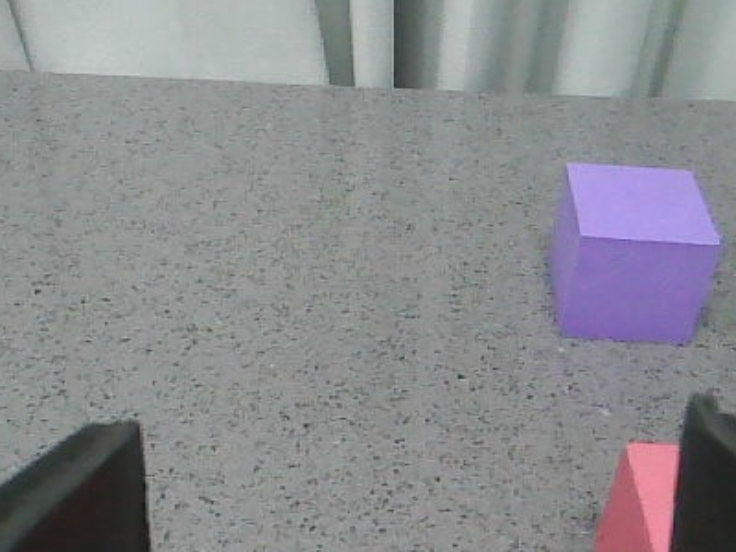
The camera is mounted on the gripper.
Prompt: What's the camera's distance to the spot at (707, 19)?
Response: 60.4 centimetres

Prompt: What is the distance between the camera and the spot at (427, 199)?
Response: 50.8 centimetres

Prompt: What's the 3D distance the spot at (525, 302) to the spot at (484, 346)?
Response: 3.9 centimetres

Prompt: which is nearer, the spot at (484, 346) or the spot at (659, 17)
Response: the spot at (484, 346)

